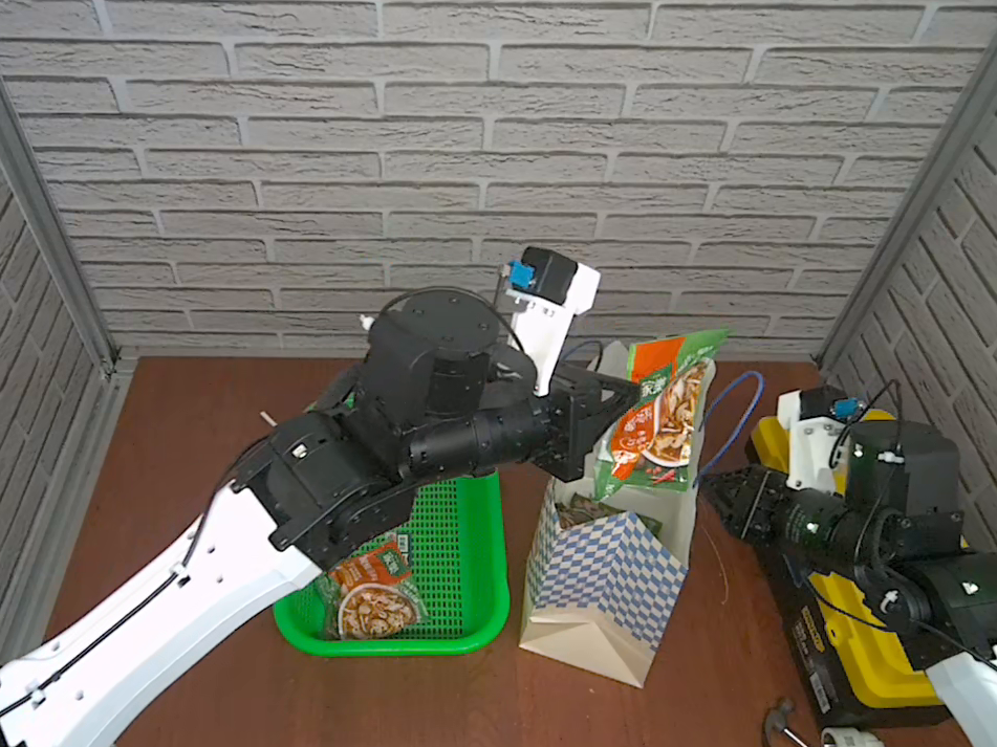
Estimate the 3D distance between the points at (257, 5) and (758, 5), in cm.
56.4
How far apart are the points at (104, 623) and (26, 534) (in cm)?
74.2
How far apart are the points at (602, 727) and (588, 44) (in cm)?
79.0
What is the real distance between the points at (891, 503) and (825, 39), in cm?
63.3
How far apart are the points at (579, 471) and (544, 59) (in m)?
0.620
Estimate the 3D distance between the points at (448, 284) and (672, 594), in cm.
61.0
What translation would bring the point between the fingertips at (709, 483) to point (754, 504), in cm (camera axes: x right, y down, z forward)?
-0.4, 0.9, -11.2
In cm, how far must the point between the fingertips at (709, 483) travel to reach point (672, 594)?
11.3
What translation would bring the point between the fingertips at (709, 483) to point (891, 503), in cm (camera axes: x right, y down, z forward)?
5.2, 0.0, -20.4
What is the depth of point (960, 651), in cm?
46.3
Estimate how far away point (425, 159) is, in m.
1.000
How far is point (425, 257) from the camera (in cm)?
112.1
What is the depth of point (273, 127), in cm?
96.7
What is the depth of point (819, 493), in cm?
62.5
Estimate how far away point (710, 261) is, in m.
1.131
